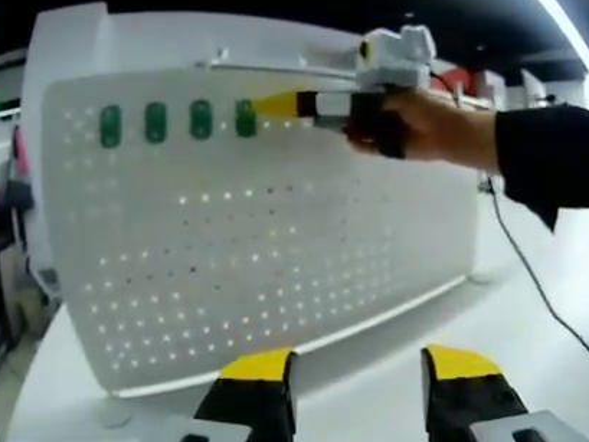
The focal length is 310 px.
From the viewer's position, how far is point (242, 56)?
2.543 meters

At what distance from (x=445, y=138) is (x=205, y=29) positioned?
2853mm

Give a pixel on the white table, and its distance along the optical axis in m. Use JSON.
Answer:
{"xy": [363, 431], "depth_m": 0.252}

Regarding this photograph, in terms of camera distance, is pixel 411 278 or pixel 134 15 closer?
pixel 411 278

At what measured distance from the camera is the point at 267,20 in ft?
8.417

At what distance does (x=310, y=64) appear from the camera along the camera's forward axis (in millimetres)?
2822

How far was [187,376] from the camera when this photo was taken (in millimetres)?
342

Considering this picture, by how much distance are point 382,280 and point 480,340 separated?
0.181m

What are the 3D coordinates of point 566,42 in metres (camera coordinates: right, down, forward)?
(3.771, -2.610, 2.499)

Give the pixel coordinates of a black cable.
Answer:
[537,287]

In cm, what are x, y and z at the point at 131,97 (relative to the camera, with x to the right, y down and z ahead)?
(-17.8, -12.4, 27.2)

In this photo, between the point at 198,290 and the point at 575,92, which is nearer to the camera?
the point at 198,290

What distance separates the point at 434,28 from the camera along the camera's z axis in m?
2.802

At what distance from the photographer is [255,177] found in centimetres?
34.9

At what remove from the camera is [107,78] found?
25.5 centimetres

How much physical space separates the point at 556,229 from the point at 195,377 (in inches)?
45.62

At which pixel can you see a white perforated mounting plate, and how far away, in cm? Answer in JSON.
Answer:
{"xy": [264, 242], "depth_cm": 36.5}

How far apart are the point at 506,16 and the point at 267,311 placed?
404.2cm

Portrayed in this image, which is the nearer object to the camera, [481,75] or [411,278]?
[411,278]

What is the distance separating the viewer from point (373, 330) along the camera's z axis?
44.5 cm
